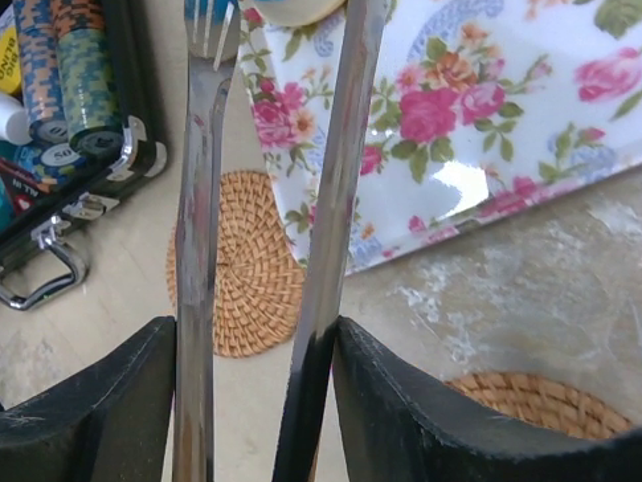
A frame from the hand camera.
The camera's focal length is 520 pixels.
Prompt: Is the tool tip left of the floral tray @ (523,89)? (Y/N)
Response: Y

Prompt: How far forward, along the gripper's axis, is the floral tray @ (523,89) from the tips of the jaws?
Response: 9.0 centimeters

